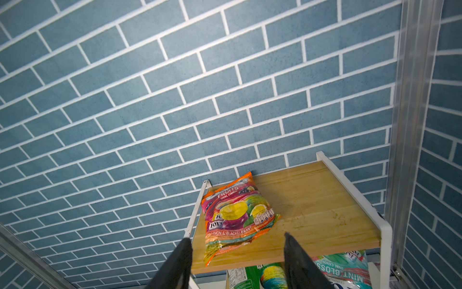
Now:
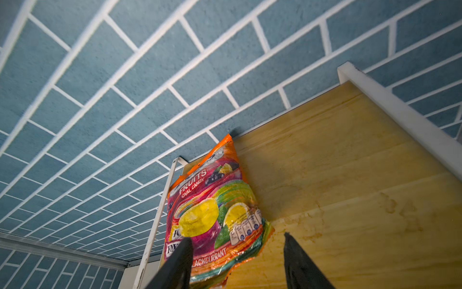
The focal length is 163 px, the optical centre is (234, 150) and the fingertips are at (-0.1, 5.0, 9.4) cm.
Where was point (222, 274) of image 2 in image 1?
[247, 239]
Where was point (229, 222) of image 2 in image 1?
[254, 213]
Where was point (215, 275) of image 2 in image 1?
[243, 240]
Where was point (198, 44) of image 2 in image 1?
[250, 121]
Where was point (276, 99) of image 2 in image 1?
[281, 159]
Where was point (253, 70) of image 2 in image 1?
[273, 141]
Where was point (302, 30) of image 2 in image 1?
[301, 130]
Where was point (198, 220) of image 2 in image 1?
[232, 212]
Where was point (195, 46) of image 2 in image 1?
[248, 121]
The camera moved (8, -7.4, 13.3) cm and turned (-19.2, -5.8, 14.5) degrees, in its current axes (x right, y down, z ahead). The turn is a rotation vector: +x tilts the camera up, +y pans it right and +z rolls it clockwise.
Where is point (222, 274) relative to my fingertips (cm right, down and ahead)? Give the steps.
Same point in image 1: (247, 239)
Lens distortion: small
Without the rotation = (247, 239) rotated by (19.2, 5.8, -14.5) degrees = (275, 171)
Disparity in y = 171 - 274 = -103 px
Pixels from centre = 171 - 150 = 21 px
Depth = (focal length × move down - pixels from centre × move ahead) / disparity = (163 × (-7.4) - 21 × 13.3) / (-103) = (-1206.2 - 279.3) / (-103) = -1485.5 / (-103) = 14.4 cm
Right of the camera ≈ -1.1 cm
Down from the camera ≈ 10.2 cm
Offset = (right, down, depth) - fingertips = (-1.1, 10.2, 14.4) - (-0.1, 5.0, 9.4) = (-1.0, 5.2, 5.0) cm
If I closed now, would that point be between the fingertips? no
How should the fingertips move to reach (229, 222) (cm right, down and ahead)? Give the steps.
Same point in image 1: (254, 213)
Lens distortion: small
Without the rotation = (254, 213) rotated by (19.2, 5.8, -14.5) degrees = (277, 148)
Disparity in y = 148 - 222 = -74 px
Pixels from centre = 148 - 150 = -2 px
Depth = (focal length × move down - pixels from centre × move ahead) / disparity = (163 × (-7.4) - (-2) × 13.3) / (-74) = (-1206.2 - (-26.6)) / (-74) = -1179.6 / (-74) = 15.9 cm
Right of the camera ≈ -0.6 cm
Down from the camera ≈ 6.5 cm
Offset = (right, down, depth) - fingertips = (-0.6, 6.5, 15.9) - (-0.1, 5.0, 9.4) = (-0.5, 1.5, 6.5) cm
If I closed now, would that point be between the fingertips? no
